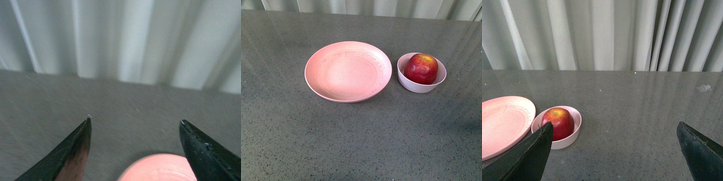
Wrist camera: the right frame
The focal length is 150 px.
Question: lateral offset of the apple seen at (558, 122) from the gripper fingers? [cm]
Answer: Left: 10.9 cm.

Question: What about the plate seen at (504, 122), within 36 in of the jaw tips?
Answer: Yes.

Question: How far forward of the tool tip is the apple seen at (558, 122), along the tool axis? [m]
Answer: 0.184 m.

